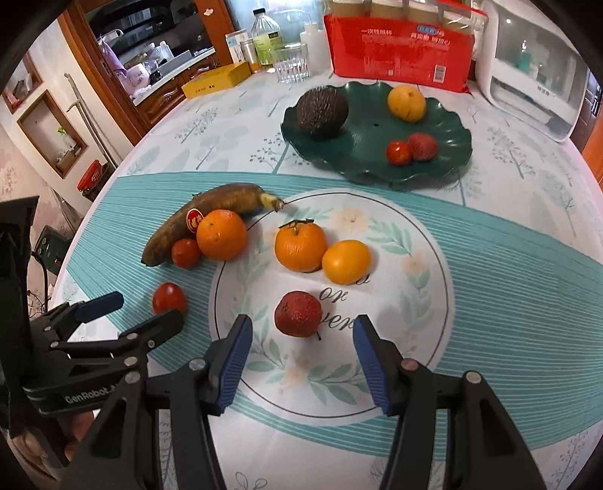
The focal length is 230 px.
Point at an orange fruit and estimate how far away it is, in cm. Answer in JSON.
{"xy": [222, 230], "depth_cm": 18.0}
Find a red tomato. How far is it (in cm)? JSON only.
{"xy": [398, 152], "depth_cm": 19.8}
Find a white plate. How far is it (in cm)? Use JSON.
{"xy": [311, 380], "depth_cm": 14.8}
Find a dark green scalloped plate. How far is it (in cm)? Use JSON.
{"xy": [354, 153], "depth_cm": 23.4}
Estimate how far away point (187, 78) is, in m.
1.087
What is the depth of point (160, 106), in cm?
100.0
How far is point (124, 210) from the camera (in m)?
0.291
